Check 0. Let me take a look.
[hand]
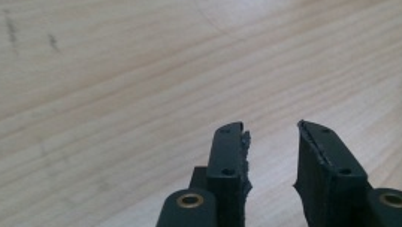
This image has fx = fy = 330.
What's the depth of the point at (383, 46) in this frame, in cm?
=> About 20.5 centimetres.
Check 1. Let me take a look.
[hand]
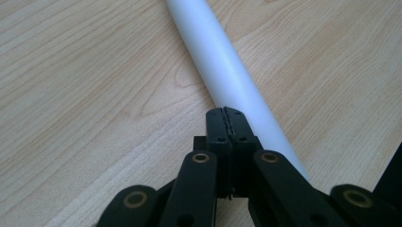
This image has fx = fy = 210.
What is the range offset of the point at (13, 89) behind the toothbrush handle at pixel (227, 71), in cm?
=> About 2.2 centimetres.
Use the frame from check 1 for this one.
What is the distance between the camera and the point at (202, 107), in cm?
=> About 12.6 centimetres.
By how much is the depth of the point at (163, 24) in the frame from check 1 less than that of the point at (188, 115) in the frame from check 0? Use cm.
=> 3.8 centimetres.
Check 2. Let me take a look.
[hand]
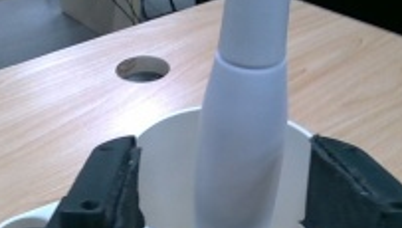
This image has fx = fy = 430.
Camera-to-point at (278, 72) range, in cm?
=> About 9.9 centimetres.
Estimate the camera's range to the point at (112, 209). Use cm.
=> About 7.4 centimetres.
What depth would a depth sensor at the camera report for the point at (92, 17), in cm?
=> About 181.6 centimetres.
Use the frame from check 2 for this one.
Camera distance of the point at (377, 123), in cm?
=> About 33.6 centimetres.
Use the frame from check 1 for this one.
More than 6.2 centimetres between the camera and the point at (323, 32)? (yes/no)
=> Yes.
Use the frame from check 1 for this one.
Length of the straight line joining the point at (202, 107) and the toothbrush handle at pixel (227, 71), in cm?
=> About 3.5 centimetres.
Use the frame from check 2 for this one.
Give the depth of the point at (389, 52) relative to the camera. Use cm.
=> About 43.4 centimetres.
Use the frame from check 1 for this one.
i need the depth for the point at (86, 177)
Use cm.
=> About 10.8 centimetres.
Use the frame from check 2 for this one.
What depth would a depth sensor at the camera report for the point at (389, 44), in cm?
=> About 45.1 centimetres.
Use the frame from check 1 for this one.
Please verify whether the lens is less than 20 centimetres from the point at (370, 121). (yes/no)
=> Yes.
